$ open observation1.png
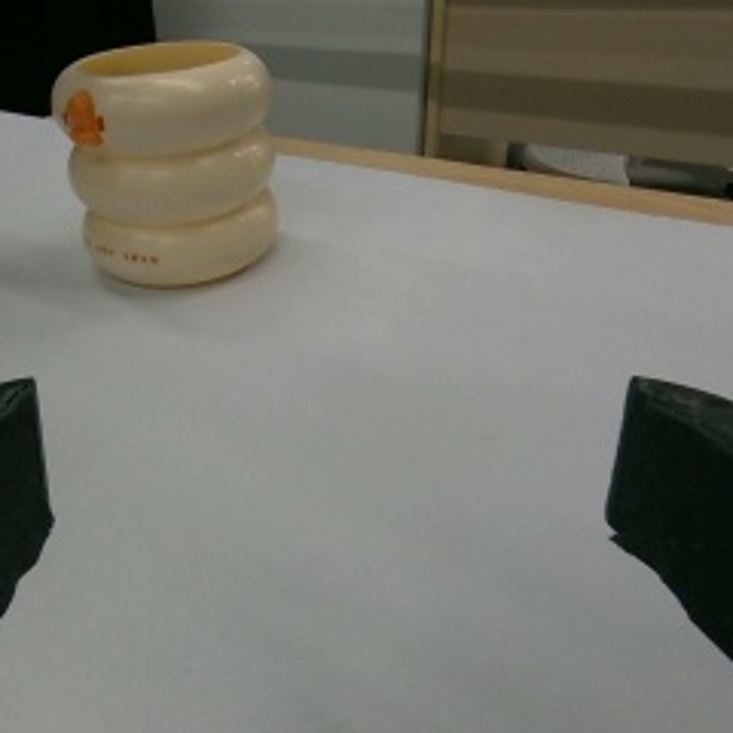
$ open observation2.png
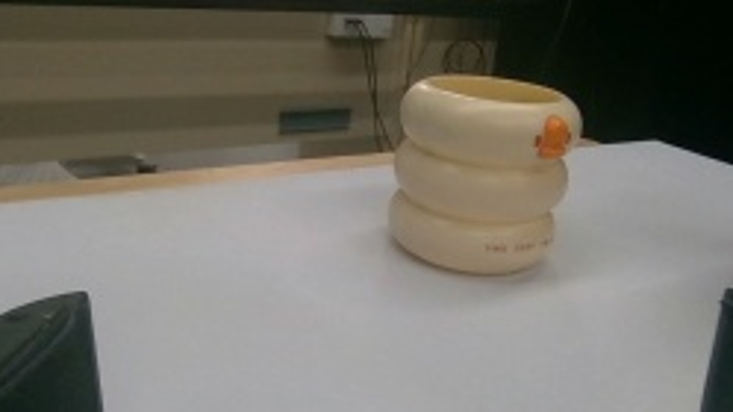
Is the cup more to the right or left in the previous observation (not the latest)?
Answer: left
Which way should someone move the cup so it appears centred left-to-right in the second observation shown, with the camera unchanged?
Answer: left
